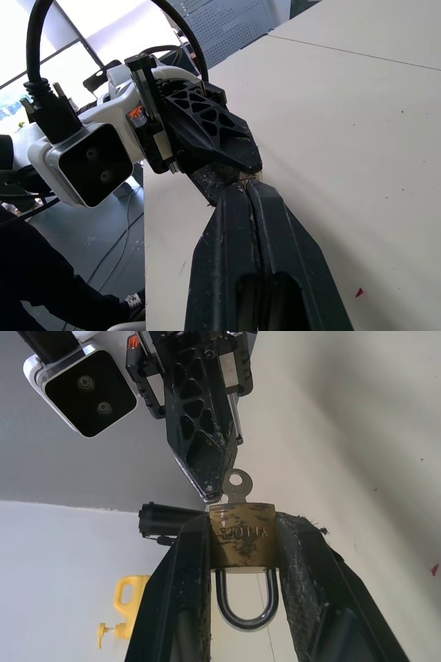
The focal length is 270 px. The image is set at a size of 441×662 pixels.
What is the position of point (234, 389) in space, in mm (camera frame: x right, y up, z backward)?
(7, 58, -142)

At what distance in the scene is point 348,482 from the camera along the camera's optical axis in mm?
228

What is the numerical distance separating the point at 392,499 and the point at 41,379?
0.706 feet

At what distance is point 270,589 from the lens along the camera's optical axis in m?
0.10

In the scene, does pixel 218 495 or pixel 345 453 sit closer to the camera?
pixel 218 495

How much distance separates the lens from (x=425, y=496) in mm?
159

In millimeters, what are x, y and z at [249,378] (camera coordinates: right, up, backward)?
(15, 64, -141)

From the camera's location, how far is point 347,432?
233mm

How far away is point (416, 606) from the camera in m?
0.16

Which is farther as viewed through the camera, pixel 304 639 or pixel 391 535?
pixel 391 535

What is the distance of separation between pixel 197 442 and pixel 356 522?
15.8 cm

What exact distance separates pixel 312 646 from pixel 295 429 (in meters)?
0.30

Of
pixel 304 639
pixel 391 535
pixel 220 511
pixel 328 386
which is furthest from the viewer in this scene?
pixel 328 386

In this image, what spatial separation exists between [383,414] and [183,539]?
0.19m

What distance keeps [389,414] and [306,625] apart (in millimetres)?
181

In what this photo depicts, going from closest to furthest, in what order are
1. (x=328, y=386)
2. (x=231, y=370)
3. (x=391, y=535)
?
(x=231, y=370)
(x=391, y=535)
(x=328, y=386)

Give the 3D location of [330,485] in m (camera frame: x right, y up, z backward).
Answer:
(0.101, 0.014, -0.252)

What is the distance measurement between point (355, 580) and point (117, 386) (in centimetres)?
14.4

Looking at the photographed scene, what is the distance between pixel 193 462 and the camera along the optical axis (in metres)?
0.11

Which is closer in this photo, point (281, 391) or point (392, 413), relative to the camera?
point (392, 413)

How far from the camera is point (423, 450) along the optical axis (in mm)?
162

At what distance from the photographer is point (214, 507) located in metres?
0.10

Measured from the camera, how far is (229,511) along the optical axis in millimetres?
96
